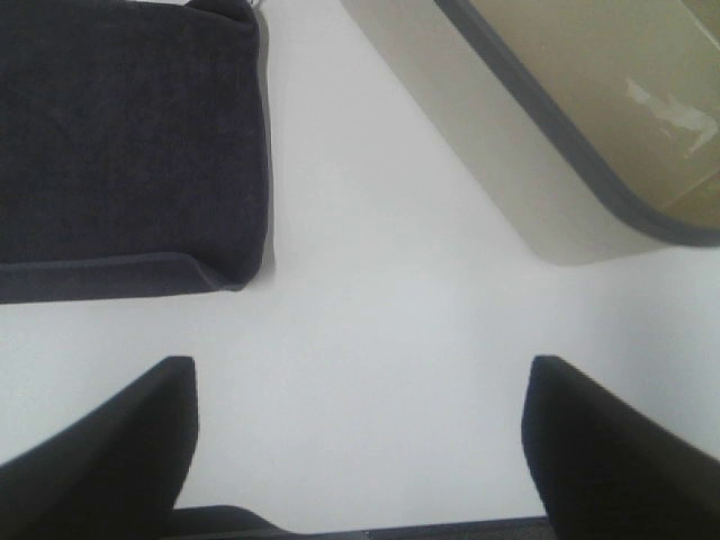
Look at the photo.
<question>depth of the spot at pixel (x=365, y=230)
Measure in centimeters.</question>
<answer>45.3 centimeters.</answer>
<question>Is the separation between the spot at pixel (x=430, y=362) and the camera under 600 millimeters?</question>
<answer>Yes.</answer>
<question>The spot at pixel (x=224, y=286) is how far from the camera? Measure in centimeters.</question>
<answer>43.4 centimeters.</answer>
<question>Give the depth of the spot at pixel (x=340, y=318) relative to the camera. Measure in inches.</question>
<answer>17.3 inches.</answer>
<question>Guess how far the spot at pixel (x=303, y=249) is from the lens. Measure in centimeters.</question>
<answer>45.4 centimeters.</answer>
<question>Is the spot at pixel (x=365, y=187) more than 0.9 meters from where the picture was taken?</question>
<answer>No.</answer>
